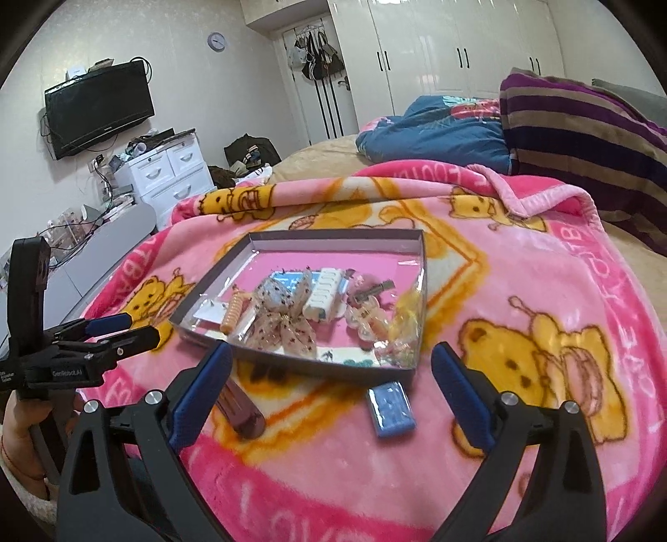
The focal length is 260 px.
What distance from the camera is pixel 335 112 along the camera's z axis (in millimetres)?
2765

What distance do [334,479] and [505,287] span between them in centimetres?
28.4

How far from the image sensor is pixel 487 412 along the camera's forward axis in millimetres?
62

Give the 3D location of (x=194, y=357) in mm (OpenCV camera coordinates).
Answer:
(-174, 104, 280)

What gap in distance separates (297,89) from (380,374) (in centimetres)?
357.1

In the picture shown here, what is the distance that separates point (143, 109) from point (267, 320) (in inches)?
70.80

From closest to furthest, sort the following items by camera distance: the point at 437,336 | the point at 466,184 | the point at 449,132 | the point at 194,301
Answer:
the point at 437,336 < the point at 194,301 < the point at 466,184 < the point at 449,132

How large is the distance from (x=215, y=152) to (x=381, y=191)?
2.022 meters

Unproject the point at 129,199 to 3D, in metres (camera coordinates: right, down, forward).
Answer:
(-1.121, -0.420, 1.035)

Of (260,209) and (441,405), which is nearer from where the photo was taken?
(441,405)

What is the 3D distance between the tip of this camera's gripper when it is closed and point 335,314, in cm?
16.0

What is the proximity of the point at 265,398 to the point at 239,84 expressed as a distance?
2.846 m

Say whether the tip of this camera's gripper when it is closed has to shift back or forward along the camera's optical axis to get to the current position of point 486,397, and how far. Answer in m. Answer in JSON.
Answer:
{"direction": "back", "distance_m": 0.062}

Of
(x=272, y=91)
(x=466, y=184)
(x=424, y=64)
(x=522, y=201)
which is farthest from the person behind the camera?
(x=272, y=91)

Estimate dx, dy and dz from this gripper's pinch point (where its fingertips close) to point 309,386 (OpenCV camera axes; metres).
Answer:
(-0.023, 0.070, 0.100)

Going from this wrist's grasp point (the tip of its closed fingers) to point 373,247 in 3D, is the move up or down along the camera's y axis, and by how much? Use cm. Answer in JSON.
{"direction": "up", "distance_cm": 7.8}

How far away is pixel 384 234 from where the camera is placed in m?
0.371

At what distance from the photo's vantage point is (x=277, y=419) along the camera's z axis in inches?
8.10

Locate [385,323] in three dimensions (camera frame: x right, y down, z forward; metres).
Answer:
(0.054, 0.048, 0.250)

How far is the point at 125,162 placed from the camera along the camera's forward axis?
1028mm

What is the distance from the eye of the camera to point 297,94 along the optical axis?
2729 millimetres

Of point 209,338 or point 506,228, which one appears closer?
point 209,338

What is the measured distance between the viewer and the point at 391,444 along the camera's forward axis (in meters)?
0.169

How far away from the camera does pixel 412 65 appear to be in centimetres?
174.0

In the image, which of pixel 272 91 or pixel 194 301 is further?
pixel 272 91

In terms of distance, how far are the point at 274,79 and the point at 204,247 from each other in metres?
3.102

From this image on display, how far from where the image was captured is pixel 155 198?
114.8 cm
